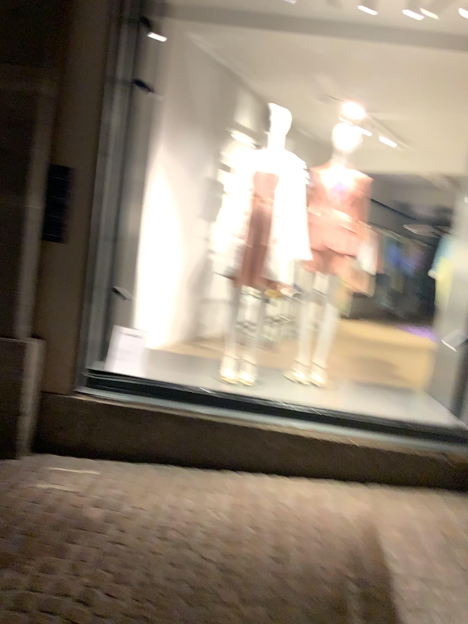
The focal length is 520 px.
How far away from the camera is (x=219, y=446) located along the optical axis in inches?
123

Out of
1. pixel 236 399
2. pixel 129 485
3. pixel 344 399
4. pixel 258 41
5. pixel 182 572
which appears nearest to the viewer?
pixel 182 572

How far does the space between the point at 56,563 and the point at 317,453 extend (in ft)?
5.18

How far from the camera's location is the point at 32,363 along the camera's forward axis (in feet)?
10.3

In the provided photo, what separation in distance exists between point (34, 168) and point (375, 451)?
2.59 meters

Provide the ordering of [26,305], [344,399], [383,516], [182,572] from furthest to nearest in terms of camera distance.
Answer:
[344,399]
[26,305]
[383,516]
[182,572]

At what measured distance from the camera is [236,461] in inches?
123

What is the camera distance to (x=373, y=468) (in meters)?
3.10

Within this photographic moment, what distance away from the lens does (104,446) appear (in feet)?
10.3

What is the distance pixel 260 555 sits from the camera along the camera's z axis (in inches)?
89.7

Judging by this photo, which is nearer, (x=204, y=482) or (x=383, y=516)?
(x=383, y=516)

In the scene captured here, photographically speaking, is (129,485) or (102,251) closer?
(129,485)

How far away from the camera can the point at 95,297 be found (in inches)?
124

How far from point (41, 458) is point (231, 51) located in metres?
3.57

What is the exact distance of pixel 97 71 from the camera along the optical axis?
3.04 meters

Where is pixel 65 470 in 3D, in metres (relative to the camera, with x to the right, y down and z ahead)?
(-0.95, 0.94, 2.93)

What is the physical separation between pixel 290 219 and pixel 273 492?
67.9 inches

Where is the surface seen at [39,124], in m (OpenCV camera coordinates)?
(-1.11, -1.03, 2.95)

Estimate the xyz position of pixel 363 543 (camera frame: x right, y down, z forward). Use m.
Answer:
(0.66, 1.21, 2.62)

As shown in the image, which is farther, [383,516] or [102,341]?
[102,341]

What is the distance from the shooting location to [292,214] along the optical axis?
344 centimetres

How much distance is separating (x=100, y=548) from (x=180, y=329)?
223cm

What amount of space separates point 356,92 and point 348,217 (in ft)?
5.43
